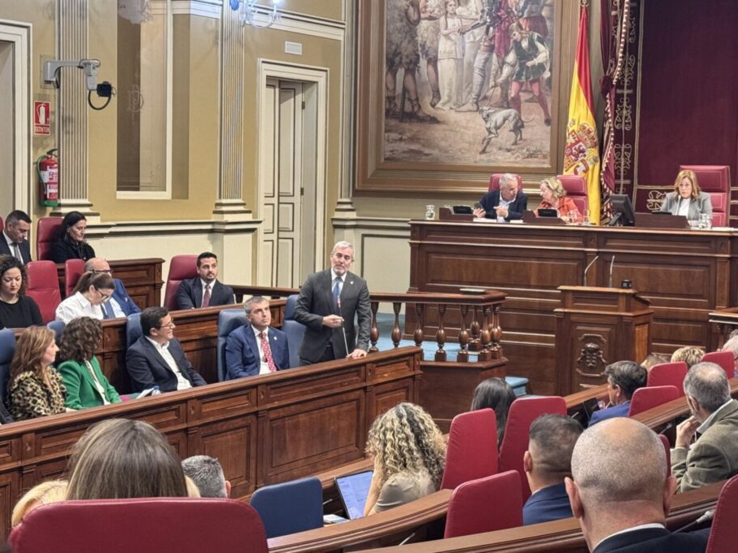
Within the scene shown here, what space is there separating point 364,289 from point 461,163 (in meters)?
5.05

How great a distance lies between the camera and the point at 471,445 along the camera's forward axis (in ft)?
12.1

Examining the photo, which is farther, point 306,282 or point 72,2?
point 72,2

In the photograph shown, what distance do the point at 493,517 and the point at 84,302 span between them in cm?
491

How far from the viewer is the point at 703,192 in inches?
379

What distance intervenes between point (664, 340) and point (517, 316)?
1188mm

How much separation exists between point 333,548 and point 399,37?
1020 centimetres

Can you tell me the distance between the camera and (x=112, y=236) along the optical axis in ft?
32.3

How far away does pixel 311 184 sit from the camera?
1227 centimetres

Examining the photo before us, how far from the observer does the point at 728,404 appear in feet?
11.9

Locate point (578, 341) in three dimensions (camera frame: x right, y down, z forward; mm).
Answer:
(1542, 481, 8405)

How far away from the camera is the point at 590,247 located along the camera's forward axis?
30.0ft

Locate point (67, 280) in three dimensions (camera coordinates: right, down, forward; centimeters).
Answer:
(-213, 3, 810)

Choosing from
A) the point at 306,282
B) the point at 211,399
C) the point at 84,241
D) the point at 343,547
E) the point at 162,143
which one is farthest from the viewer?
the point at 162,143

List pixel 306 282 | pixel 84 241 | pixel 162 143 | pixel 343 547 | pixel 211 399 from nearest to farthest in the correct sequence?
1. pixel 343 547
2. pixel 211 399
3. pixel 306 282
4. pixel 84 241
5. pixel 162 143

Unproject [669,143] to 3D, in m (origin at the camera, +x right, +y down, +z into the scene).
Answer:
(3.03, -1.34, 11.54)

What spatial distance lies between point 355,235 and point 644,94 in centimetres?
335

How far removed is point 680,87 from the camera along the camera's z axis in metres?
11.5

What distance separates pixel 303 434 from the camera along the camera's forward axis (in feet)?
20.3

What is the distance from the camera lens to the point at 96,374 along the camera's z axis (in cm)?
581

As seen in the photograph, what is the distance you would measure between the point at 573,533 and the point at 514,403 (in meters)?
2.03

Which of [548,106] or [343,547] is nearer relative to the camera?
[343,547]
